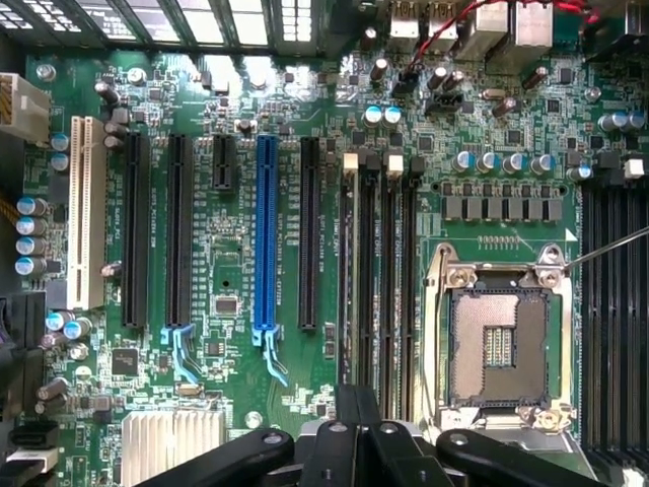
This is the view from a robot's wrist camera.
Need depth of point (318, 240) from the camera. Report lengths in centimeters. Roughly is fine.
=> Roughly 19 cm.
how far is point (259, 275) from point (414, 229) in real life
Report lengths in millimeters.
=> Roughly 79 mm.
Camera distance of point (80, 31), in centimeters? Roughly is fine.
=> Roughly 18 cm.
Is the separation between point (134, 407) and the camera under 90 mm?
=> No.
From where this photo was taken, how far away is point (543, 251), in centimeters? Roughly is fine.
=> Roughly 20 cm.
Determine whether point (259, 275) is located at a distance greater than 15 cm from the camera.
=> Yes.
